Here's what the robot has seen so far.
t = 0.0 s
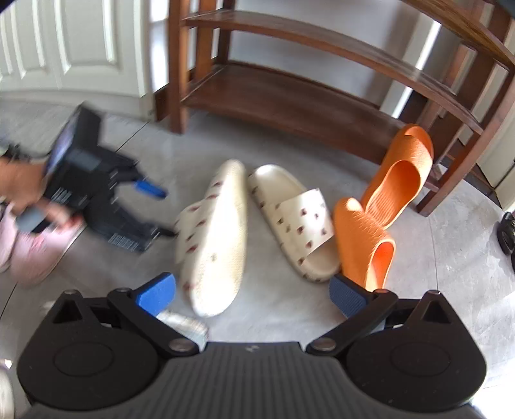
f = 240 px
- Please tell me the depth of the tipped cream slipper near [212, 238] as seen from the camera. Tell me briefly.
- About 0.283 metres.
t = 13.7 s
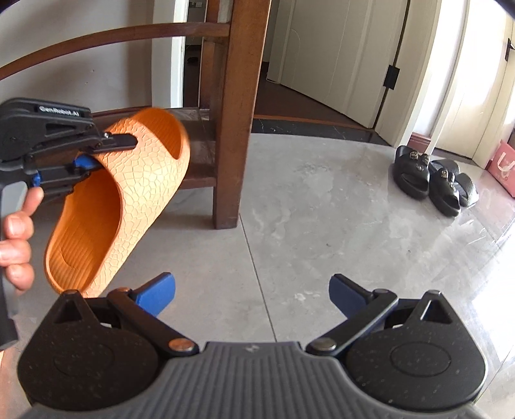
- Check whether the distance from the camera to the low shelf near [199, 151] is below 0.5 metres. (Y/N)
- Y
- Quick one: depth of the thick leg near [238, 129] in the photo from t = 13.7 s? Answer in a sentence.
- I'd say 0.259 metres.
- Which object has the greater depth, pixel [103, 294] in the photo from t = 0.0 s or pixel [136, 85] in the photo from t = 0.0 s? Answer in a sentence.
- That would be pixel [136, 85] in the photo from t = 0.0 s.
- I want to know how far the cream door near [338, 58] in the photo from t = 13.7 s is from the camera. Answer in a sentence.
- The camera is 0.852 metres from the cream door near [338, 58] in the photo from t = 13.7 s.
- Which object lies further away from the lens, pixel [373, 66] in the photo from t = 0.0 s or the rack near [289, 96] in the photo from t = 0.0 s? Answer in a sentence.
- The rack near [289, 96] in the photo from t = 0.0 s lies farther out.
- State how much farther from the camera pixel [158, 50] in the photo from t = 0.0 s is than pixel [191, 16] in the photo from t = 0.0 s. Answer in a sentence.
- The gap is 0.091 metres.
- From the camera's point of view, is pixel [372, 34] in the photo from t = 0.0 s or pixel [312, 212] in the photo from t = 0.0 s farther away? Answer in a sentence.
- Pixel [372, 34] in the photo from t = 0.0 s is further away.
